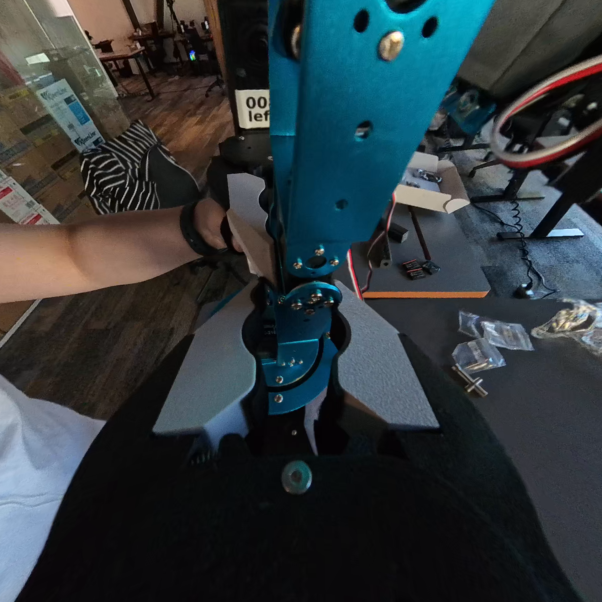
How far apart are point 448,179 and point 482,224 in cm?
120.7

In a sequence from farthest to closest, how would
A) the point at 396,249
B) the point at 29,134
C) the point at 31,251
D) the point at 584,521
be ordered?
the point at 29,134, the point at 396,249, the point at 31,251, the point at 584,521

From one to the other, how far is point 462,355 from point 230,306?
1.156 feet

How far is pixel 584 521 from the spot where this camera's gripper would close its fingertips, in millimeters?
360

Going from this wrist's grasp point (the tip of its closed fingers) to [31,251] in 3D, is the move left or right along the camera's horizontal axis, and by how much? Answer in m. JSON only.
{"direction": "left", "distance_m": 0.324}

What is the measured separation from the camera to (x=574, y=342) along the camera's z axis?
345mm

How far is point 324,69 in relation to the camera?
0.050m

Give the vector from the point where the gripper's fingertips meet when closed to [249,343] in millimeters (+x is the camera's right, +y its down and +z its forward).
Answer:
(-18, 29, -56)

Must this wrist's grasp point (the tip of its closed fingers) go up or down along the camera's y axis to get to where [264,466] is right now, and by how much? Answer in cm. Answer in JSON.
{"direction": "down", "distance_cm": 4.7}

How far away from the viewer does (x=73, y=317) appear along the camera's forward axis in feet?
6.214

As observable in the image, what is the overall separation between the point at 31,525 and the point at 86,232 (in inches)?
13.11

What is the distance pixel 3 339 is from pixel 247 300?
273.1cm

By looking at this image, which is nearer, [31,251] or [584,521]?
[584,521]

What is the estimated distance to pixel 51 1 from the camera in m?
2.195

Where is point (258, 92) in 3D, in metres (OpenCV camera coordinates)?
(-0.031, -0.154, 0.187)

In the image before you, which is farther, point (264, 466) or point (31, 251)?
point (31, 251)

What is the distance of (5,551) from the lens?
25.5cm

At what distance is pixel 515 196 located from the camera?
2.192 m

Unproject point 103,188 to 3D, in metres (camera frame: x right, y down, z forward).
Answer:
(-0.942, -0.536, 1.207)

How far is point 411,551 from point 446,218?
1.276m

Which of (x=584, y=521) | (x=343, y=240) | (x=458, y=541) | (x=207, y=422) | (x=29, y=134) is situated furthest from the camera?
(x=29, y=134)

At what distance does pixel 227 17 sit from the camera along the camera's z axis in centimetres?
14.9

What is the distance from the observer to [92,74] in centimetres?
256.3

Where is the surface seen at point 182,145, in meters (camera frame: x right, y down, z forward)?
(-1.777, -2.331, 3.782)

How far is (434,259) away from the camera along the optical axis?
0.949 metres

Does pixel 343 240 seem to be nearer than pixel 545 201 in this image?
Yes

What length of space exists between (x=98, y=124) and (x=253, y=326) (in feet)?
12.371
